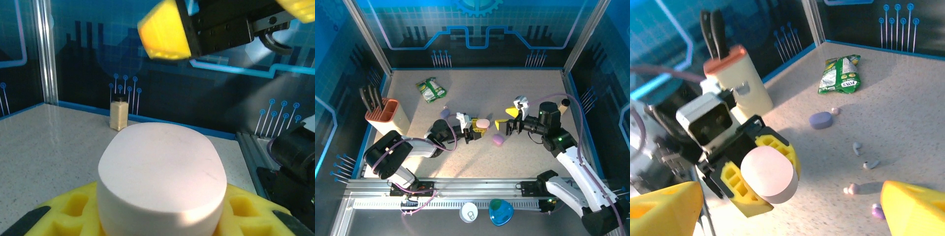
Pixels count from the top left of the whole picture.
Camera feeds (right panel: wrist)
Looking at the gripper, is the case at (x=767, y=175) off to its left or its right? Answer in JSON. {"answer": "left"}
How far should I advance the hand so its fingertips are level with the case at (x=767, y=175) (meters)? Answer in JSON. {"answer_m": 0.062}
